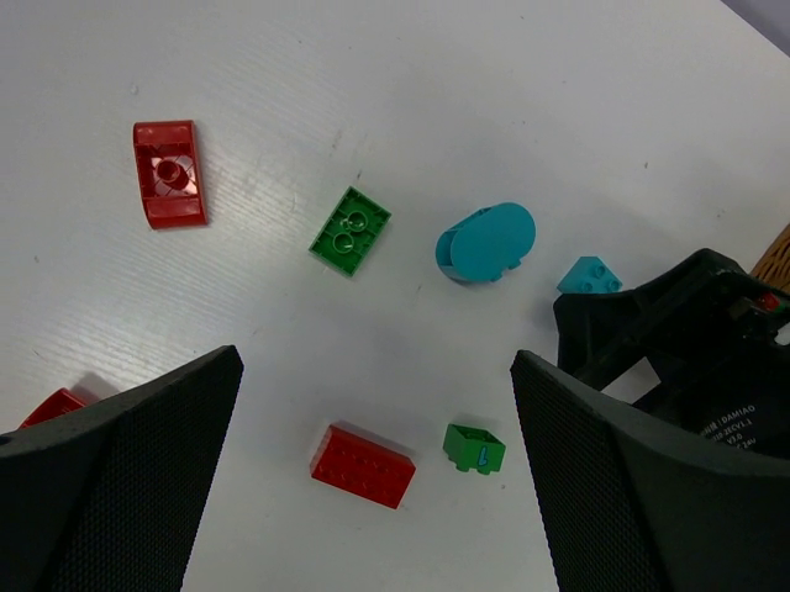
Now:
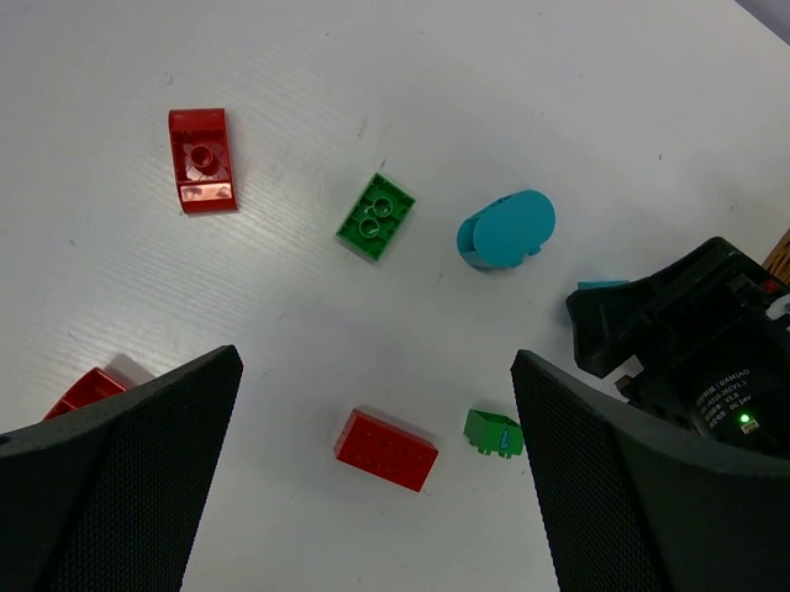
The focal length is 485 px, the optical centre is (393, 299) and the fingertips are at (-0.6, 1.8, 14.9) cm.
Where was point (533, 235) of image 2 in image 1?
[512, 249]
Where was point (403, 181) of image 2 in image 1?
[378, 194]
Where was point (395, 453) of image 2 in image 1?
[371, 470]
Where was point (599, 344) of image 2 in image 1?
[581, 367]
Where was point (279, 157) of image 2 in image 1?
[251, 169]
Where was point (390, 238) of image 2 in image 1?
[365, 253]
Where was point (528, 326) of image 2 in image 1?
[510, 339]
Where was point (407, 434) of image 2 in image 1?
[385, 450]
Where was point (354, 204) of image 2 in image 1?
[328, 218]
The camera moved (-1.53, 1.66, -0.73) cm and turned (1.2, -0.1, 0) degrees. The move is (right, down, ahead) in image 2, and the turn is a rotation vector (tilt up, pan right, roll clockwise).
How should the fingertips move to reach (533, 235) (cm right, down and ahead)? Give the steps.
In image 1: (512, 249)
Lens distortion: small
Without the rotation = (512, 249) rotated by (-1.2, 0.1, 0) degrees = (513, 259)
Parallax in y = 259 - 235 = 24 px
Pixels from centre = 259 - 299 = -40 px
Depth = (focal length · move down - pixels from centre · move ahead) / parallax = (485 · 1.66 - (-40) · (-0.73)) / 24 = (805.1 - 29.2) / 24 = 775.9 / 24 = 32.3 cm
Right of the camera = (x - centre x) · depth / focal length = (533 - 393) · 32.3 / 485 = 9.3 cm
Down from the camera = (y - centre y) · depth / focal length = (235 - 299) · 32.3 / 485 = -4.3 cm
From the fingertips = (right, down, depth) - fingertips = (9.3, -4.3, 32.3) - (-0.6, 1.8, 14.9) = (9.9, -6.1, 17.4) cm
If I closed now, would that point be between the fingertips? no
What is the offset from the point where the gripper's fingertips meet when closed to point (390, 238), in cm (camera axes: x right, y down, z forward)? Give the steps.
In image 1: (365, 253)
Lens distortion: small
Without the rotation = (365, 253) rotated by (-1.2, 0.1, 0) degrees = (366, 263)
Parallax in y = 263 - 238 = 25 px
Pixels from centre = 263 - 299 = -36 px
Depth = (focal length · move down - pixels from centre · move ahead) / parallax = (485 · 1.66 - (-36) · (-0.73)) / 25 = (805.1 - 26.28) / 25 = 778.82 / 25 = 31.2 cm
Right of the camera = (x - centre x) · depth / focal length = (390 - 393) · 31.2 / 485 = -0.2 cm
Down from the camera = (y - centre y) · depth / focal length = (238 - 299) · 31.2 / 485 = -3.9 cm
From the fingertips = (right, down, depth) - fingertips = (-0.2, -3.9, 31.2) - (-0.6, 1.8, 14.9) = (0.4, -5.7, 16.3) cm
If I closed now, would that point be between the fingertips? no
